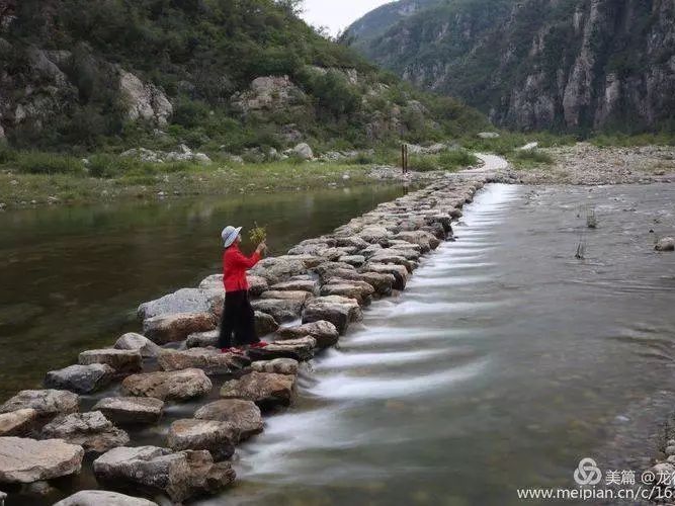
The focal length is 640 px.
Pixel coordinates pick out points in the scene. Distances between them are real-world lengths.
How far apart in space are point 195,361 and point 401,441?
2272 millimetres

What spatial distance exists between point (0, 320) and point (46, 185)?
54.2 feet

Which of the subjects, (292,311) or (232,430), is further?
(292,311)

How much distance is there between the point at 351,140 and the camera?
147 feet

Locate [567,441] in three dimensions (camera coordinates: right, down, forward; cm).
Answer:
(144, 118, 400)

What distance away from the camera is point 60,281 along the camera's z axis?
9642 mm

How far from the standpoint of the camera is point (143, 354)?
601cm

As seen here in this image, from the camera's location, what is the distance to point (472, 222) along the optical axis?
14.4 metres

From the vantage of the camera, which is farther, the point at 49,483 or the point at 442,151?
the point at 442,151

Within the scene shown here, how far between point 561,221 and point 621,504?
1109 centimetres

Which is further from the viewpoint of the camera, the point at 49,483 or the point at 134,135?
the point at 134,135

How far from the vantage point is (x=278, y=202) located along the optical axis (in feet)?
67.4

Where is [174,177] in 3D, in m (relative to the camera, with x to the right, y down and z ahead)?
(-6.56, -3.04, 25.97)

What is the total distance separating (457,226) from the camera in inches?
540

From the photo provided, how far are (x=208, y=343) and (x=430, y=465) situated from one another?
3050 millimetres

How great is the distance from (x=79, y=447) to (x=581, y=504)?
2.95 m

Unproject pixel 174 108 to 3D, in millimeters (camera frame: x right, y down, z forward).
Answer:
(-10051, -8900, 39795)

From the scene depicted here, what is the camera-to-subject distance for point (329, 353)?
5947 mm

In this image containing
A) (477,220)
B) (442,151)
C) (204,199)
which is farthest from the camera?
(442,151)

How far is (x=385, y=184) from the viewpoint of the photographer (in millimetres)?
27256

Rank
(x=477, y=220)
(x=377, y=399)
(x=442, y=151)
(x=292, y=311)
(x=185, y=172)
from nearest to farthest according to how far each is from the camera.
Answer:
1. (x=377, y=399)
2. (x=292, y=311)
3. (x=477, y=220)
4. (x=185, y=172)
5. (x=442, y=151)

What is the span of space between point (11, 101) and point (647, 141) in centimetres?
4242

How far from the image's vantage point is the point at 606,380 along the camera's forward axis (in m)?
4.88
